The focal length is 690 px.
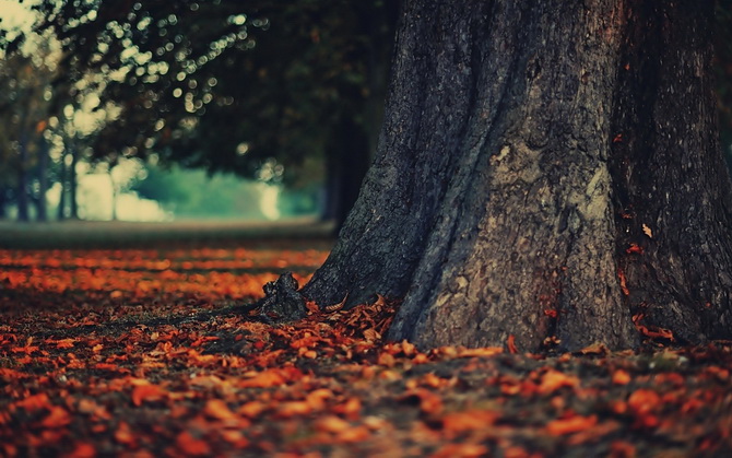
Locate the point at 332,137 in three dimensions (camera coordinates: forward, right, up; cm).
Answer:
(2450, -118, 326)

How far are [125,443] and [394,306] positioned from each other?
2.39 metres

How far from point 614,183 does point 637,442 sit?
2719mm

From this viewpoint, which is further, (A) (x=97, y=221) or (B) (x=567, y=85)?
(A) (x=97, y=221)

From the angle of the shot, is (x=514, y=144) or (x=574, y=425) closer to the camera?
(x=574, y=425)

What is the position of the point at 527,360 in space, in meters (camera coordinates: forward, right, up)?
(3.96, 0.93, -0.75)

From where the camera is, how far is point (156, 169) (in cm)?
7294

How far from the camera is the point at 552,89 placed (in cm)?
468

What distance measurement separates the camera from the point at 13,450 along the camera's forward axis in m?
2.95

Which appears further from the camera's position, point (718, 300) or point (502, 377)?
point (718, 300)

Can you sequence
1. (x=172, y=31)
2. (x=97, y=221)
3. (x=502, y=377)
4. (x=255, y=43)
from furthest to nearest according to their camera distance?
(x=97, y=221) → (x=255, y=43) → (x=172, y=31) → (x=502, y=377)

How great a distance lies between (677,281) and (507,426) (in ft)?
8.50

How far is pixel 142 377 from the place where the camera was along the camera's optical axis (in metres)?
4.05

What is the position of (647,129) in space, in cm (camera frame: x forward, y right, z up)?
(517, 211, 75)

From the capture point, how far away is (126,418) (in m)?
3.27

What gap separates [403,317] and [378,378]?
2.66 ft

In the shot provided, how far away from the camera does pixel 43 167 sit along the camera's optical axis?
4650cm

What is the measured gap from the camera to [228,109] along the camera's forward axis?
1848 centimetres

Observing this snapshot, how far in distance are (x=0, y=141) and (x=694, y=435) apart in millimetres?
37515

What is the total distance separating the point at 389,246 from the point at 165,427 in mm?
2566

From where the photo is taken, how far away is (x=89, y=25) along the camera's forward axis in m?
9.88

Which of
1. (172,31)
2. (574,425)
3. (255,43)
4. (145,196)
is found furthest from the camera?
(145,196)

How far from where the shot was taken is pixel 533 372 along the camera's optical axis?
370cm
